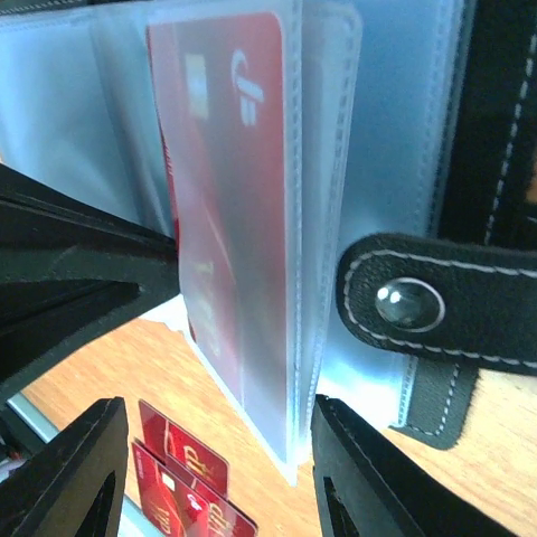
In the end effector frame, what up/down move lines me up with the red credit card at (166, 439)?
9.4 cm down

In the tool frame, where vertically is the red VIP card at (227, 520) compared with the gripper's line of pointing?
12.7 cm down

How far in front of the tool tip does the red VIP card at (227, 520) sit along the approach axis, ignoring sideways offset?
6.2 cm

